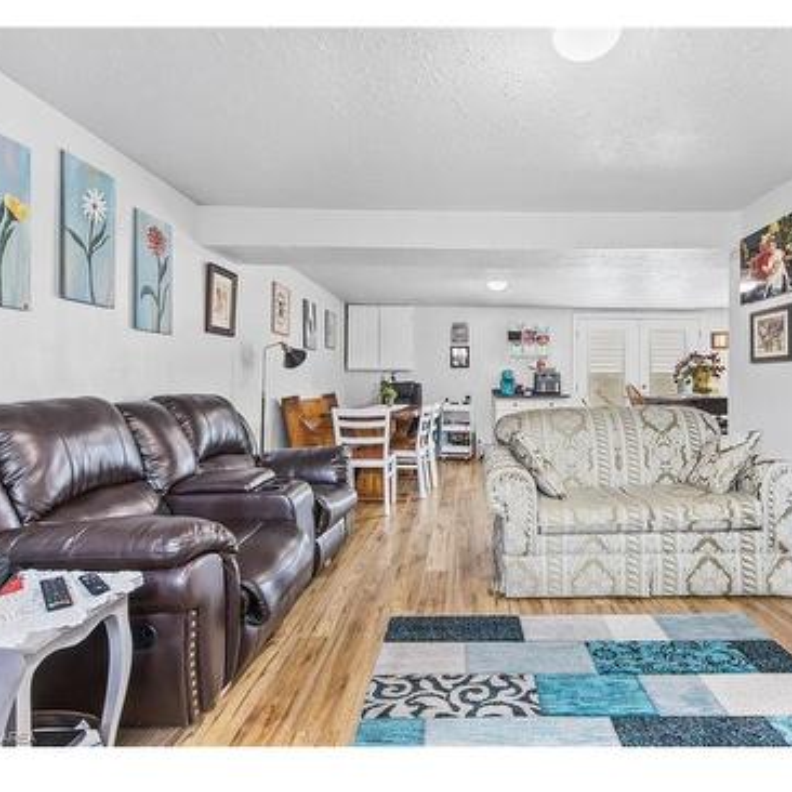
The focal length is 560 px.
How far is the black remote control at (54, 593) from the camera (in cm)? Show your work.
Edge pixels: (50, 577), (60, 609)
Actual span across the view ≈ 8.2 cm
Span in the image = √((60 − 50)² + (609 − 577)²) = 34 px
Depth = focal length × actual span ÷ span in the image = 560 × 8.2 ÷ 34 = 135.1 cm
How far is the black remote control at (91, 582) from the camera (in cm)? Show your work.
Edge pixels: (85, 572), (103, 594)
Actual span across the view ≈ 7.2 cm
Span in the image = √((103 − 85)² + (594 − 572)²) = 28 px
Depth = focal length × actual span ÷ span in the image = 560 × 7.2 ÷ 28 = 144.0 cm
